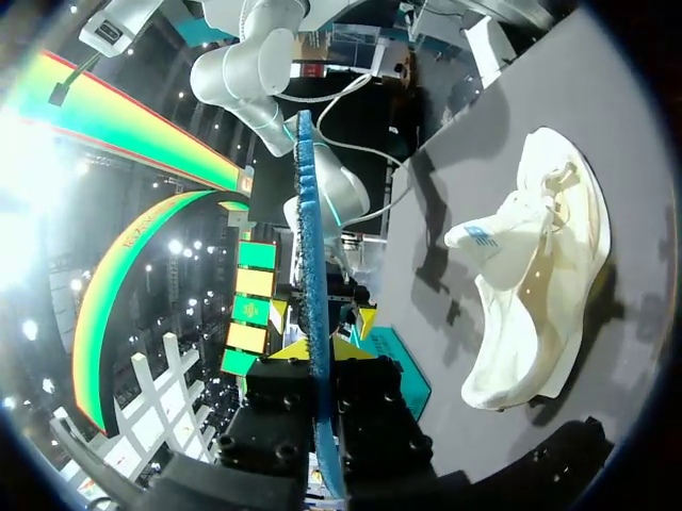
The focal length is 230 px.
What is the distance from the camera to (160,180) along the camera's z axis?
3.69 metres

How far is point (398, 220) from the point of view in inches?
33.01

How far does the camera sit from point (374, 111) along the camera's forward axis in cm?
217.2

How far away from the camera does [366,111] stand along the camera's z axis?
2.16 meters

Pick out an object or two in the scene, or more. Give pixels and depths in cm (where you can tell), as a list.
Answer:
- insole (312, 276): 7.8 cm
- shoe (533, 287)

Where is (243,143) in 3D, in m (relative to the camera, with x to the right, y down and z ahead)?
(-2.785, -3.454, 5.969)

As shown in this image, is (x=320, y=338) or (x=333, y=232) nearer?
(x=320, y=338)

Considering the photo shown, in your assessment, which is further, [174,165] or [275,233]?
[275,233]

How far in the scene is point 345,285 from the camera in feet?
1.06

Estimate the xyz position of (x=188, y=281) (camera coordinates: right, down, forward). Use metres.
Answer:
(-3.824, 0.703, 5.020)

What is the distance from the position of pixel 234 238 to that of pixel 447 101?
669.5cm

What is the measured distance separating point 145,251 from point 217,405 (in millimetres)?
5399

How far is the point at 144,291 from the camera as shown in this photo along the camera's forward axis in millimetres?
3545

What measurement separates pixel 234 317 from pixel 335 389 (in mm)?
7560

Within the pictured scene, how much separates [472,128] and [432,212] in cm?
24.8

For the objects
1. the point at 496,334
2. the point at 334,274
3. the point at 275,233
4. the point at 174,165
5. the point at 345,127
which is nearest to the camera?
the point at 496,334

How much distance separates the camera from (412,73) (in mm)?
2262

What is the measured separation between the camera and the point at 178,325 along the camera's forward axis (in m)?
4.67
